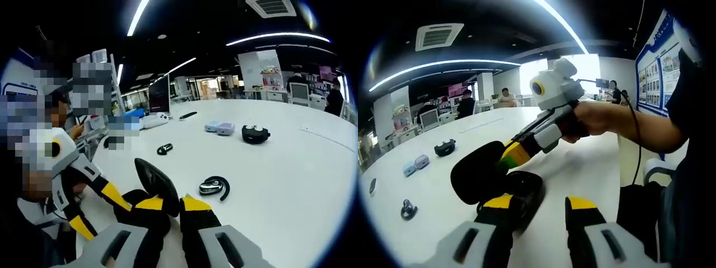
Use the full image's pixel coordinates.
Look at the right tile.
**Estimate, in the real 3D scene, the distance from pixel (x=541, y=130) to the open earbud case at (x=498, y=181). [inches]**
I'd say 3.4 inches.

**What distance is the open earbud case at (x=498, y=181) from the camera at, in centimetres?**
Roughly 13.8 centimetres from the viewpoint.

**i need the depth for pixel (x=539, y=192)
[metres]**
0.146 metres or so.

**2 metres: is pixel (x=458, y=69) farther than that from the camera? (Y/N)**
Y.

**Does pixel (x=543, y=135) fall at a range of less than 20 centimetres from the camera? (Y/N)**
Y.

